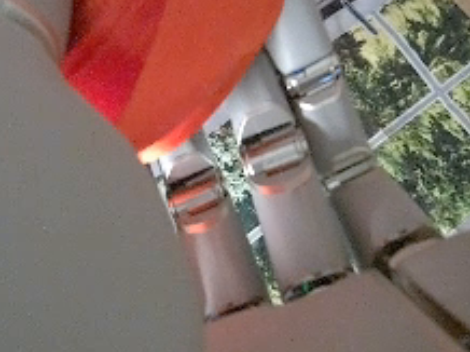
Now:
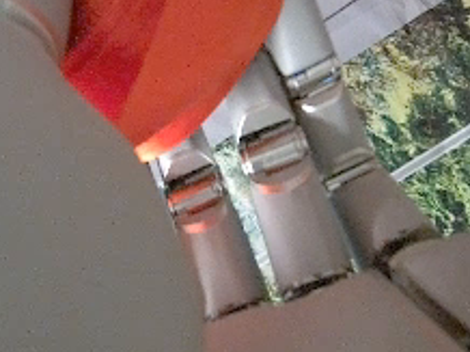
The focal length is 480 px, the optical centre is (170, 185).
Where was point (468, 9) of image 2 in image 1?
[360, 43]
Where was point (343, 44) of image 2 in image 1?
hidden
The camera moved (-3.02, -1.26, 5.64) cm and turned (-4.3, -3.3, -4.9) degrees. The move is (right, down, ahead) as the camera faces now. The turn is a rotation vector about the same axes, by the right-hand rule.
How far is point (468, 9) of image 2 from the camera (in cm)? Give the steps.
Same point in image 1: (360, 43)
Lens distortion: small, but non-square pixels can throw off triangulation
Estimated depth ≈ 47.7 cm
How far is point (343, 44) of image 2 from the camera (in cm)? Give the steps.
Same point in image 1: hidden, so can't triangulate
Estimated depth ≈ 48.8 cm
